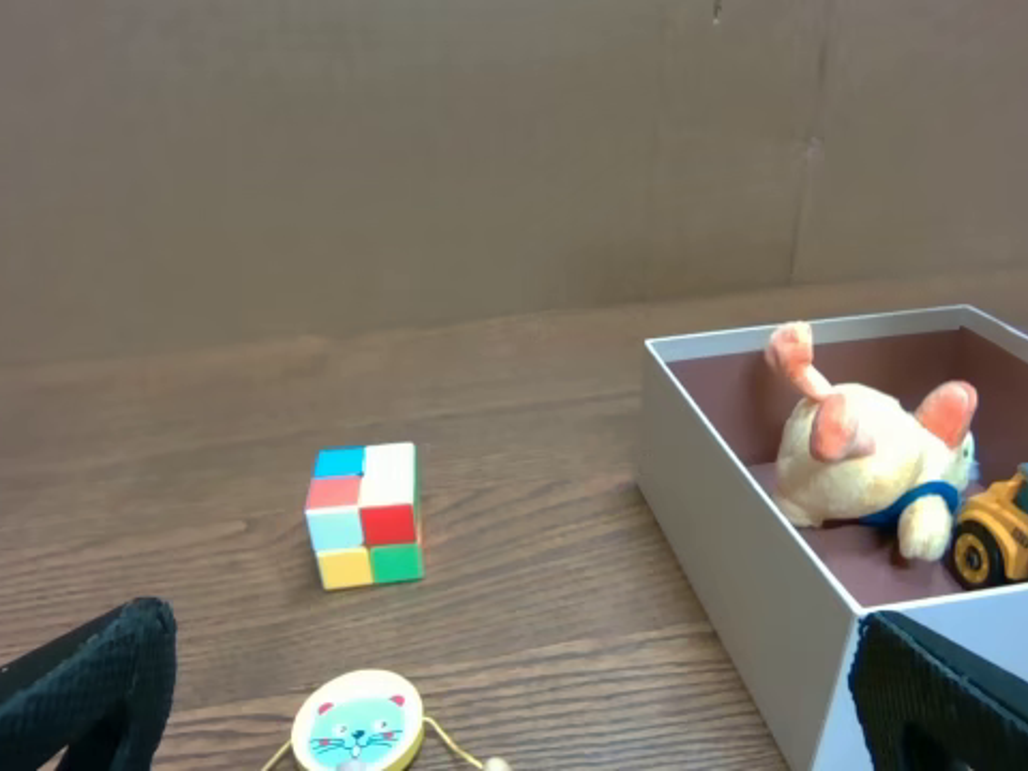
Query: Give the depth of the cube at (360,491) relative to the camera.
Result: ~32.4cm
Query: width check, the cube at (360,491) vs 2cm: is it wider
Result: Yes
